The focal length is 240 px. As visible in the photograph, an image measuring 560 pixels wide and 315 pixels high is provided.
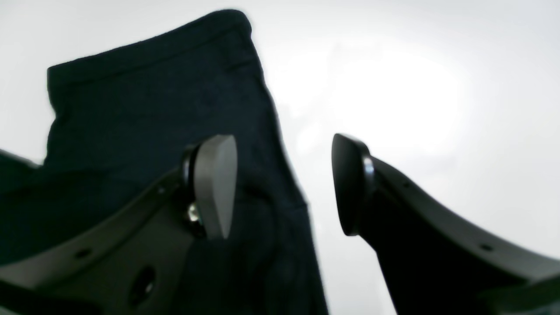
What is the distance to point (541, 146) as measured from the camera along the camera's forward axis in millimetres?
196

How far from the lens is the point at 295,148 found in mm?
197

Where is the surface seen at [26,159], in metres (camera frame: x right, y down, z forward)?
(-0.216, 0.001, 0.200)

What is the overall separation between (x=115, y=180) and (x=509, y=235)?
1.078 feet

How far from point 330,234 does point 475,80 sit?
0.177 meters

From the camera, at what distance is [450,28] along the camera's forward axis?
20.3 cm

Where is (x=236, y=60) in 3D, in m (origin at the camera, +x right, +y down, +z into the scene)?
(-0.038, -0.082, 0.201)

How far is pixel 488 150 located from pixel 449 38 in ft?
0.325

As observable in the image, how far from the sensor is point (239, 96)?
202 millimetres

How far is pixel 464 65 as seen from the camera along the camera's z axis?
20.0 cm

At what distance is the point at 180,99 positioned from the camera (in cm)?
20.7

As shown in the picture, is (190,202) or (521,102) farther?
(521,102)

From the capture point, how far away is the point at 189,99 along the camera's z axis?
0.207 m

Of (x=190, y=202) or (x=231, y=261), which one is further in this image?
(x=231, y=261)

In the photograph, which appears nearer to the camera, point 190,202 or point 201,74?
point 190,202

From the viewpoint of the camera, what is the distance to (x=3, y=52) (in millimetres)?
205

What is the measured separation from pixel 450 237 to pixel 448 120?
0.182 metres

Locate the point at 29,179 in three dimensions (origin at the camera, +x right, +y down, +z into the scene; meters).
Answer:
(-0.214, 0.019, 0.201)

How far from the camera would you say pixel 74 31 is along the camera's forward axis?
8.09 inches

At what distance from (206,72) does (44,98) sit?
141mm

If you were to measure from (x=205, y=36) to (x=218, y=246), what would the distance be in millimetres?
176
